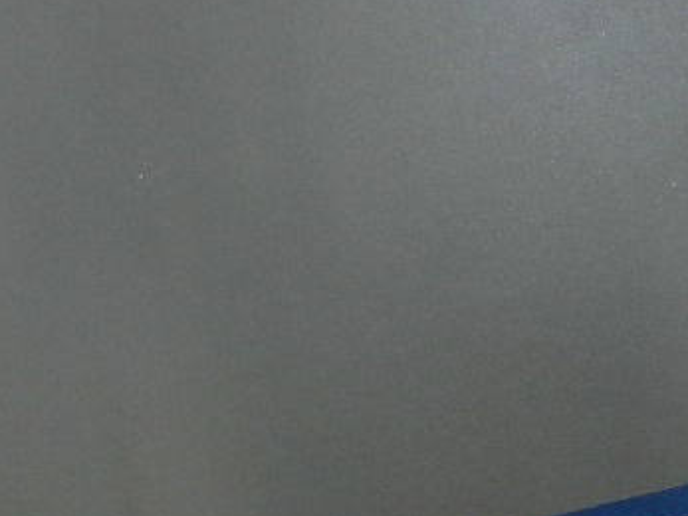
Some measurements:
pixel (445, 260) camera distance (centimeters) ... 33.6
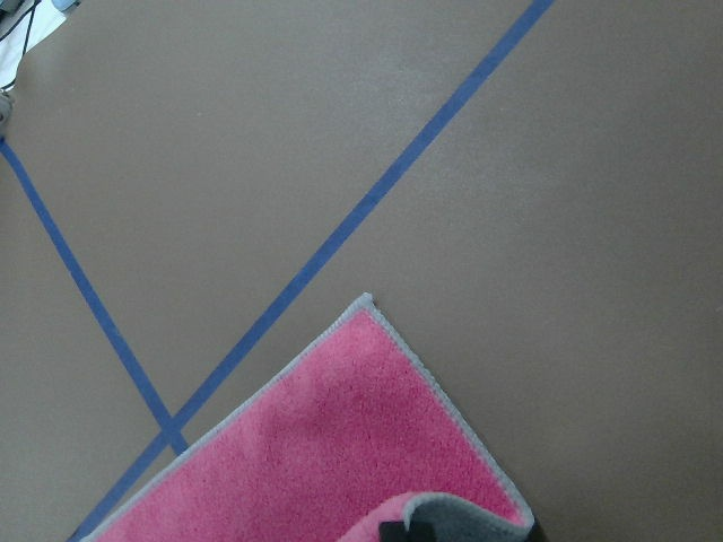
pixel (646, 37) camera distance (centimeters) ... 25.8
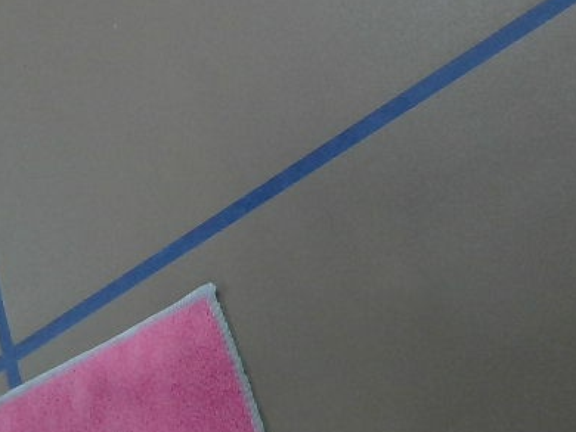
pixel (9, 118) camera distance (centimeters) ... 47.7
